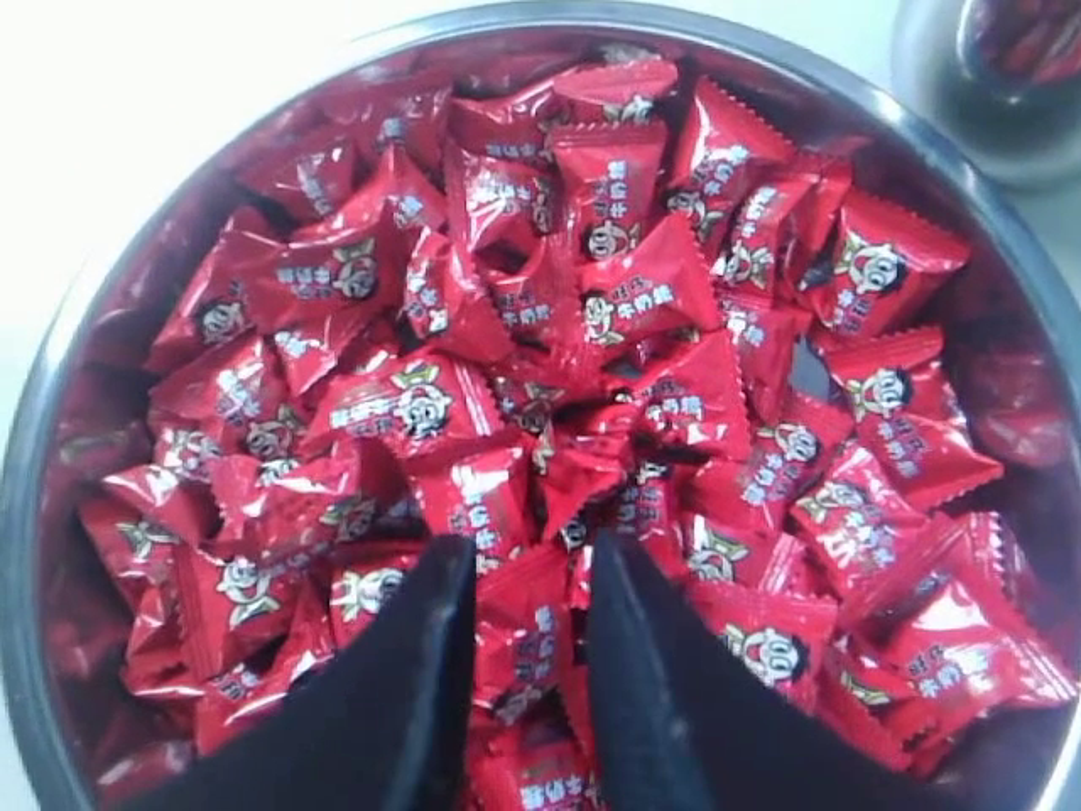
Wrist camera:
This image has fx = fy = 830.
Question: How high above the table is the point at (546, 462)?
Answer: about 1.9 cm

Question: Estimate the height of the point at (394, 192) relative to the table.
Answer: about 2.1 cm

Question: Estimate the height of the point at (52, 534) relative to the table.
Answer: about 2.0 cm

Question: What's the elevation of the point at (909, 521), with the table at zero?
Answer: about 0.0 cm

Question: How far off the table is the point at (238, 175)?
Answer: about 2.3 cm

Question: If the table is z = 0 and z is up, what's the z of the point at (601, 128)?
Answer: about 1.6 cm

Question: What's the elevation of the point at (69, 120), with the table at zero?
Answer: about 0.0 cm

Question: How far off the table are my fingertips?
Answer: about 6.5 cm

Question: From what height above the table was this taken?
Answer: about 18.7 cm

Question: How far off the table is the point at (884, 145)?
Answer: about 1.7 cm

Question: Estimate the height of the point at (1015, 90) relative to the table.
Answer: about 2.6 cm

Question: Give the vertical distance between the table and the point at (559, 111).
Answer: about 1.6 cm

